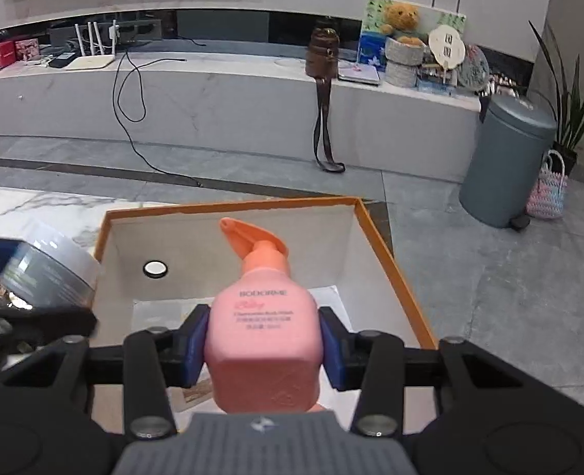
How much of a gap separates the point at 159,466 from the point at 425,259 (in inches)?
42.35

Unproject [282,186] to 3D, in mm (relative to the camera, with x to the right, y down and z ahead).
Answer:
(-31, -167, 1255)

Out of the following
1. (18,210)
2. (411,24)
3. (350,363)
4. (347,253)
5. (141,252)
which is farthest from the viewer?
(411,24)

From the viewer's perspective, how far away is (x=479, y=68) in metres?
1.242

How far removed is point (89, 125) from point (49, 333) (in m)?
1.514

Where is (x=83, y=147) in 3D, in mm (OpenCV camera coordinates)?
(-832, -355, 1361)

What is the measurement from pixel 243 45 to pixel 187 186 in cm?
64.6

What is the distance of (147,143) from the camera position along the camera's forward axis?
139.4 centimetres

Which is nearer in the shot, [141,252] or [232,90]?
[141,252]

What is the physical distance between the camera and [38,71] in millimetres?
1237

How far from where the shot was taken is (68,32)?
4.311 feet

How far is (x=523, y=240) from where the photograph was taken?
1.145 m

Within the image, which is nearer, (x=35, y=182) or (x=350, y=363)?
(x=350, y=363)

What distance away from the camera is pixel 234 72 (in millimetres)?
1218

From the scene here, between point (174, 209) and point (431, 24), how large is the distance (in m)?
1.313

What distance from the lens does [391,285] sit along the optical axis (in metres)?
0.277

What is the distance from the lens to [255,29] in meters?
1.362

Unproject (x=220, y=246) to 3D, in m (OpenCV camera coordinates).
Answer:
(-0.061, 0.008, 0.331)

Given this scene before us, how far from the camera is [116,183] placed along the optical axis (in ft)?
3.950

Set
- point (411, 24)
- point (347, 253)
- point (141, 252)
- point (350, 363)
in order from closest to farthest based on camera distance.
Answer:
point (350, 363) < point (141, 252) < point (347, 253) < point (411, 24)

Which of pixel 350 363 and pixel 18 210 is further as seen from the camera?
pixel 18 210

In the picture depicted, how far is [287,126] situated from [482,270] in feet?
2.591

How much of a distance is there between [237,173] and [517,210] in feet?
3.179
